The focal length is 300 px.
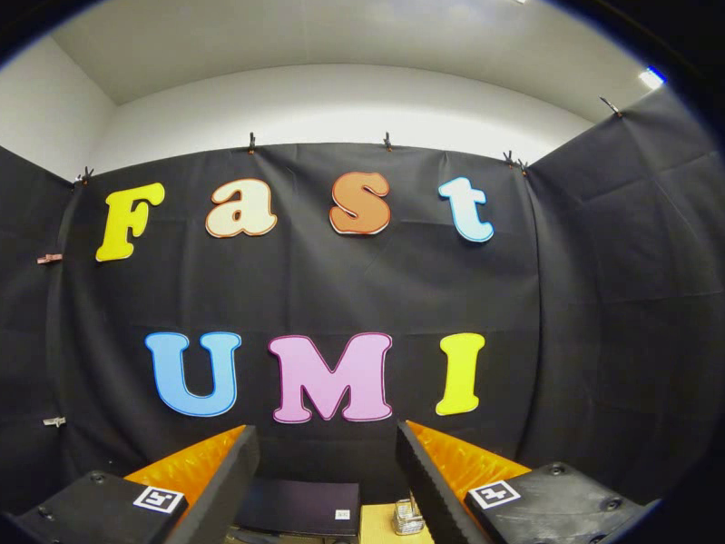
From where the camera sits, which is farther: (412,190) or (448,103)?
(448,103)

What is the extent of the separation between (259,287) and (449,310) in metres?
0.587

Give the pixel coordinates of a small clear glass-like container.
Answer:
(410, 516)

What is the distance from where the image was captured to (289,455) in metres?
0.715

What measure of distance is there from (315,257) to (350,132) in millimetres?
627

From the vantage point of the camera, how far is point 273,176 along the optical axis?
3.072ft

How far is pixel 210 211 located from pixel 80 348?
0.766 meters

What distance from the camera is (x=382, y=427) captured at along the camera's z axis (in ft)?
2.563

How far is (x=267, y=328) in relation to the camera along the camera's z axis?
810mm

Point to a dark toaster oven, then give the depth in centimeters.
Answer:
(297,521), 38.0 centimeters

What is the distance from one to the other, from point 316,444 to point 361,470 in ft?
0.610

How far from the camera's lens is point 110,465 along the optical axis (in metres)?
0.563

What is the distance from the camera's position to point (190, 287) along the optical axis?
805 mm

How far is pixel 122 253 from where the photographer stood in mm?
796

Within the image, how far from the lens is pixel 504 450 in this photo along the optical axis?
0.815 metres

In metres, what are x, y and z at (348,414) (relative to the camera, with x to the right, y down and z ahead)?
(-0.031, 0.475, 0.776)

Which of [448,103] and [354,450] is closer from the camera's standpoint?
[354,450]

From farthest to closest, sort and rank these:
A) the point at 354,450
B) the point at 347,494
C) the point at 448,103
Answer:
the point at 448,103
the point at 354,450
the point at 347,494

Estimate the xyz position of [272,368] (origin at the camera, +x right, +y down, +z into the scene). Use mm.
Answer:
(-254, 314, 781)
